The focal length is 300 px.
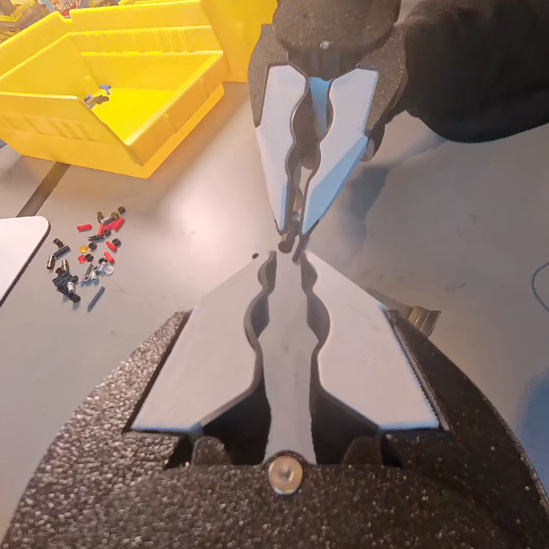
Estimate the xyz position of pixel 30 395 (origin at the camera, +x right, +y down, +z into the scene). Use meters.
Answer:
(-0.190, 0.097, 0.249)

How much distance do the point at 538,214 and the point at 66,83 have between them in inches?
26.21

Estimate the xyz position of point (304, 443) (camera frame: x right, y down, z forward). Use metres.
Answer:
(0.020, 0.105, 0.180)

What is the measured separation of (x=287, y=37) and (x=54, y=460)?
220mm

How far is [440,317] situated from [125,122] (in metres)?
0.498

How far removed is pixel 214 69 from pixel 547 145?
14.93 inches

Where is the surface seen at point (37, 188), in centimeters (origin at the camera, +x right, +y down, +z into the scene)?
(-31.0, -11.1, 42.6)

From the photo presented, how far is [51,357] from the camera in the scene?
0.869 ft

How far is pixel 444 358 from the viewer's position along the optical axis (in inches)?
2.99

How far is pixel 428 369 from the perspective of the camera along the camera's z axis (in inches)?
2.88

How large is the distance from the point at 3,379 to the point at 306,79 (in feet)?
1.074

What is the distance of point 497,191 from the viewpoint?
0.812 feet

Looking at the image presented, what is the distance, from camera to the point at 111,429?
0.064 meters

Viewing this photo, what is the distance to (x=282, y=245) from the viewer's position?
0.550 feet

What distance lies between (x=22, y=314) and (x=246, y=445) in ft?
0.843

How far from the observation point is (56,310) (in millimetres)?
294

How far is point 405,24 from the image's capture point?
0.249 meters

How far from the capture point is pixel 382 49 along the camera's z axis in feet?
0.571
